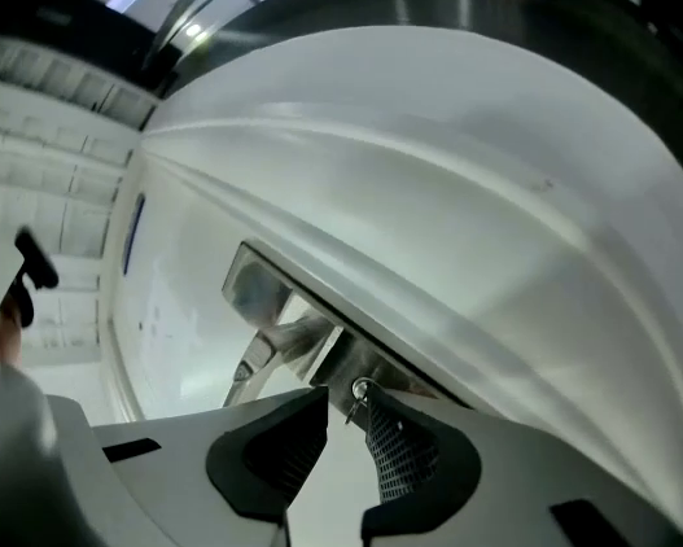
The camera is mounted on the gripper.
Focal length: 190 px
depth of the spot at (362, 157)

Approx. 107 mm

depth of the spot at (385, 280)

Approx. 111 mm

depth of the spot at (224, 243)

Approx. 225 mm

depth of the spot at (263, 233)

Approx. 159 mm

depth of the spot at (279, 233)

Approx. 149 mm

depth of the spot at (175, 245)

Approx. 289 mm

